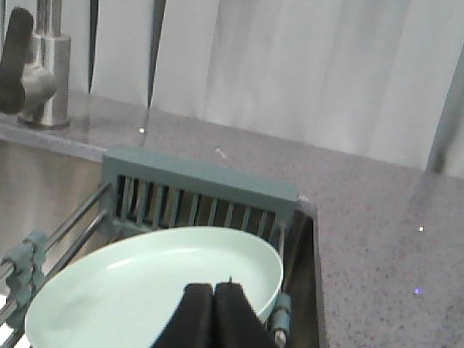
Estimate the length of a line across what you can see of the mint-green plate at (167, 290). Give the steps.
Real size ≈ 17.9 cm
Opposite edges: (34, 346), (271, 247)
Apparent size = sqrt((271 - 34)^2 + (346 - 247)^2) = 257 px
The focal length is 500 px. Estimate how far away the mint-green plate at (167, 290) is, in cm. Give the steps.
Distance from the camera = focal length * real size / apparent size = 500 * 17.9 / 257 = 34.8 cm
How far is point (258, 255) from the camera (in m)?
0.39
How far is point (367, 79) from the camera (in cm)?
59.7
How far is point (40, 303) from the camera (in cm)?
35.2
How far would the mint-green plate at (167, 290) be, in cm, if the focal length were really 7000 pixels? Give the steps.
Distance from the camera = focal length * real size / apparent size = 7000 * 17.9 / 257 = 487.5 cm
